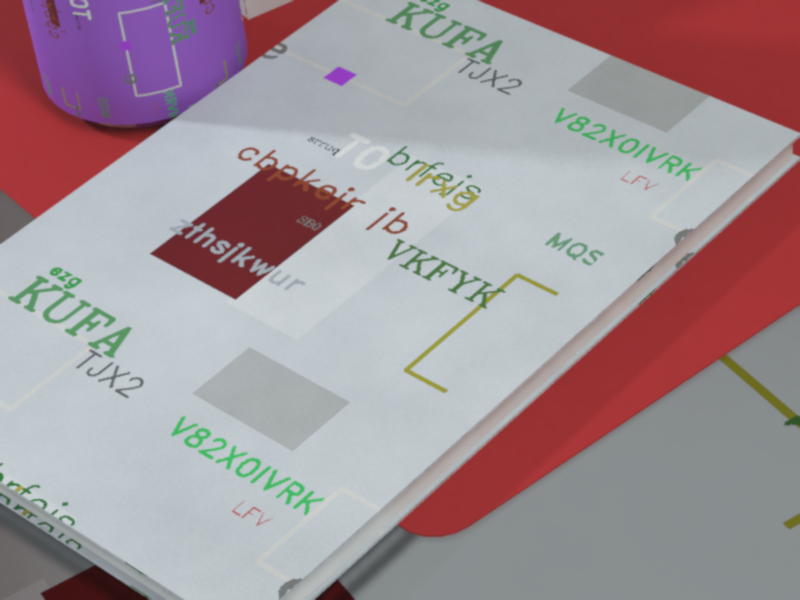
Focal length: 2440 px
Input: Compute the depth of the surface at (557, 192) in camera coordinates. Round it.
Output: Looks like 28 inches.
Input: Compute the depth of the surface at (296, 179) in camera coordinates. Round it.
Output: Looks like 28 inches.
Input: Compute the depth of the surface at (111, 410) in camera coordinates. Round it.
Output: Looks like 26 inches.
